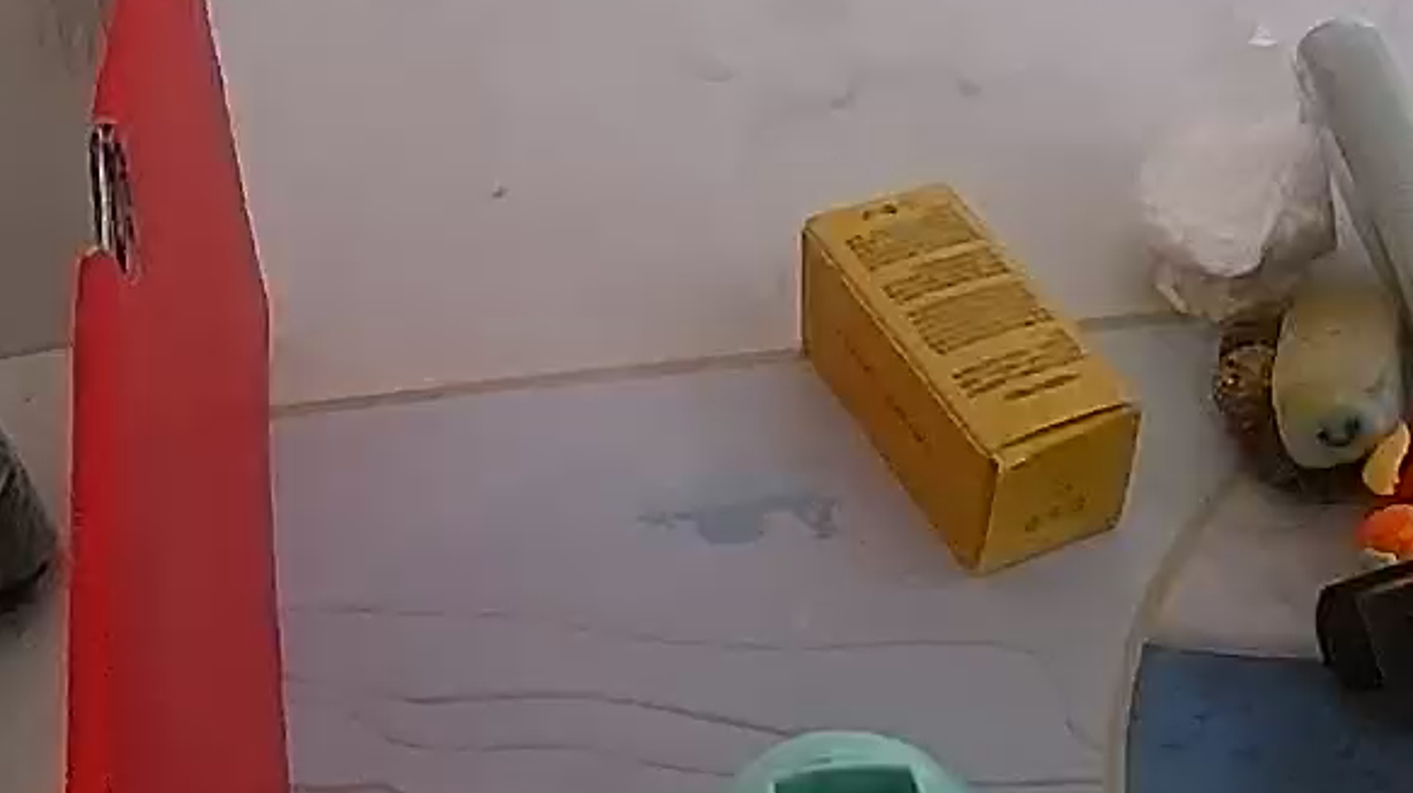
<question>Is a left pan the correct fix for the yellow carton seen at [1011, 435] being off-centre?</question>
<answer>No</answer>
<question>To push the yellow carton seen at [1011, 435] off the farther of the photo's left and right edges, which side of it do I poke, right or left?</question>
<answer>Right</answer>
